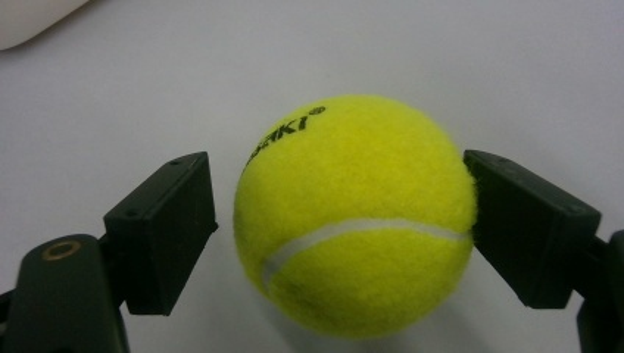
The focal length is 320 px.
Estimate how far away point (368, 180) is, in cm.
6.9
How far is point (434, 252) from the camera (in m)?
0.071
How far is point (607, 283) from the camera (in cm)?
6.1
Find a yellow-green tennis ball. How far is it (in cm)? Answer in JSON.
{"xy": [356, 206], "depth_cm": 6.8}
